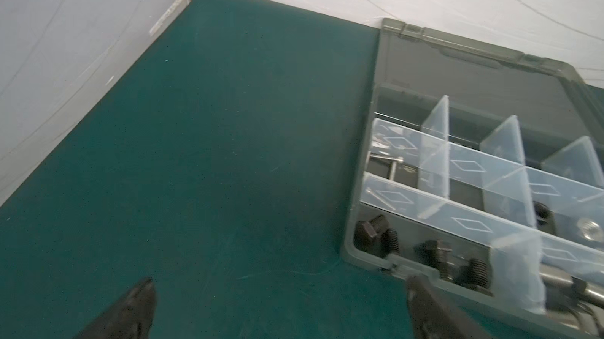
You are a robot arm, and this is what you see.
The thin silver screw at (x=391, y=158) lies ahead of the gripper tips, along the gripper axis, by 8.0 inches.
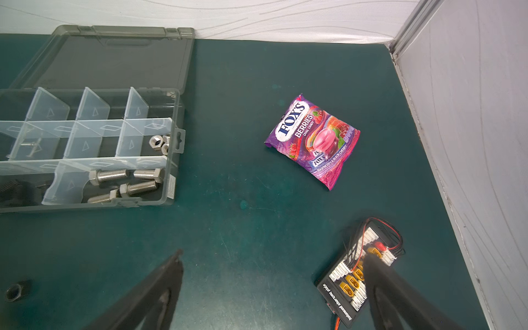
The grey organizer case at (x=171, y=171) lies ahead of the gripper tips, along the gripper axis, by 8.0 inches.
